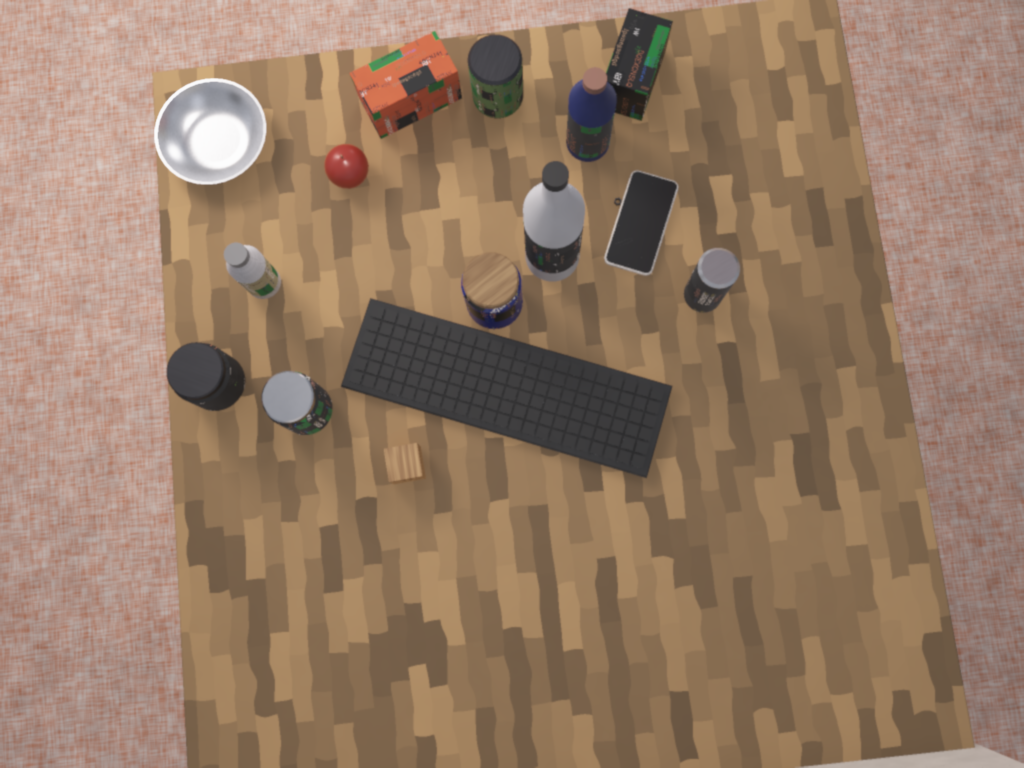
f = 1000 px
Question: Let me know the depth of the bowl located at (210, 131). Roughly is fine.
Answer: It's roughly 1.4 m from the lens.

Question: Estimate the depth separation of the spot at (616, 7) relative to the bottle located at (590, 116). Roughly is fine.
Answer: The gap is 0.9 m.

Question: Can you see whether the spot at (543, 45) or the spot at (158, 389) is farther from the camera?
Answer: It would be the spot at (158, 389).

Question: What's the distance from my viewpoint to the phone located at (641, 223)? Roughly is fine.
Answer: 1.4 m.

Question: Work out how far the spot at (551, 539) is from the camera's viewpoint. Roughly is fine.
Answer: Roughly 1.3 m from the viewpoint.

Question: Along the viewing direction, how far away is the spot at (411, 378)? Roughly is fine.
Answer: The spot at (411, 378) sits about 1.4 m away.

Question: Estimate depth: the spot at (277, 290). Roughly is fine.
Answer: Depth: 1.4 m.

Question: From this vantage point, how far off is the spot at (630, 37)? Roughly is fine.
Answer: 1.4 m.

